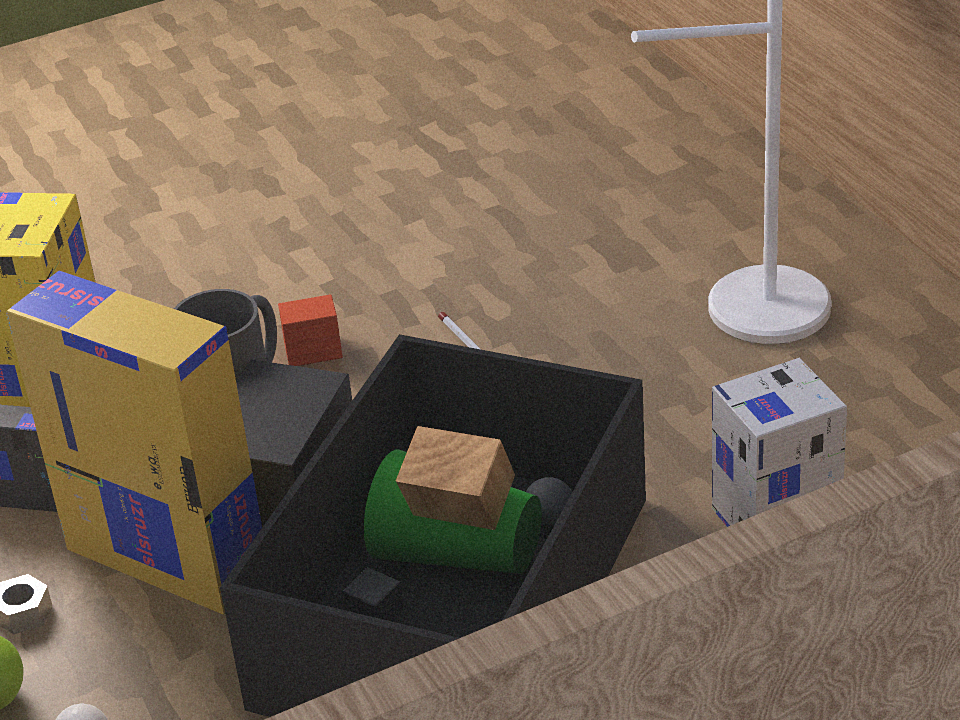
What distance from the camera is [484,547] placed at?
149.2cm

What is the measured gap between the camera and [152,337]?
1.43 meters

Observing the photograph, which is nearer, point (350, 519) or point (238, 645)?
point (238, 645)

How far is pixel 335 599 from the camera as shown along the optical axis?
153.3 cm

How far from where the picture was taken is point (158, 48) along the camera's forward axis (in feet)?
7.42

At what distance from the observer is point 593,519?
57.97 inches

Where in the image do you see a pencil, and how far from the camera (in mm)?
[457, 330], 1788 mm

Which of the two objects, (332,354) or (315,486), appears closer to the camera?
(315,486)

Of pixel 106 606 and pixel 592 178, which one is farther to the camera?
pixel 592 178

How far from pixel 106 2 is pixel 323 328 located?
29.18 inches

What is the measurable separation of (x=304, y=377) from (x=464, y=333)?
20.9 cm

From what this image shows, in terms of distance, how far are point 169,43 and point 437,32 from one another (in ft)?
0.98

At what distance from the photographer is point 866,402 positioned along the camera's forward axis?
1679 mm

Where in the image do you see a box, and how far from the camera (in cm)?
(774,439), 147.3 cm

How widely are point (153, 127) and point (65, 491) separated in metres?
0.66

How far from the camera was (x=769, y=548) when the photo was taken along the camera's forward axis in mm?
809

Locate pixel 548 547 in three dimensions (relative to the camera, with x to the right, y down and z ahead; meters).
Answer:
(0.047, 0.127, 1.389)

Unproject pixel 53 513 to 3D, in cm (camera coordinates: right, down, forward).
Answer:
(-34.2, 12.3, 164.0)

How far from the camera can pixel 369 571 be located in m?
1.51
